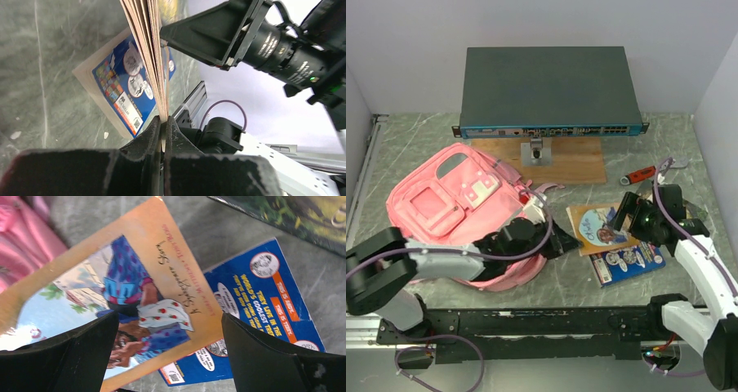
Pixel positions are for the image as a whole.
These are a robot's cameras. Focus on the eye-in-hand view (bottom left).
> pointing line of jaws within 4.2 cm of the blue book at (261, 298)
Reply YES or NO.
NO
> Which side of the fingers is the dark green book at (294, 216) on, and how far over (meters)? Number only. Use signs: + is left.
-0.107
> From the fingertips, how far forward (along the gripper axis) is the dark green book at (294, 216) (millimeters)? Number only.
66
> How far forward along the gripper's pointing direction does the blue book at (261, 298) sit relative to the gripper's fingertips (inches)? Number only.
0.9
